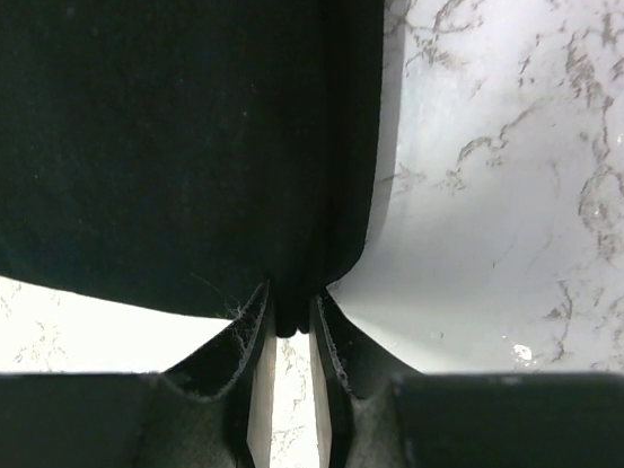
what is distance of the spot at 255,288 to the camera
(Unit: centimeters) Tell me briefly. About 16.0 centimeters from the camera.
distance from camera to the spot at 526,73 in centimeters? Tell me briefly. That's 10.2 centimeters.
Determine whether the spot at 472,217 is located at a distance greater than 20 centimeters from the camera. No.
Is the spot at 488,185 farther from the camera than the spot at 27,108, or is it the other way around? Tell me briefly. That would be the spot at 27,108.
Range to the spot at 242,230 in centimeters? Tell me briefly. About 15.2 centimeters.
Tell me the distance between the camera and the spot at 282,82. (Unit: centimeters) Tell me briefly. About 12.4 centimeters from the camera.
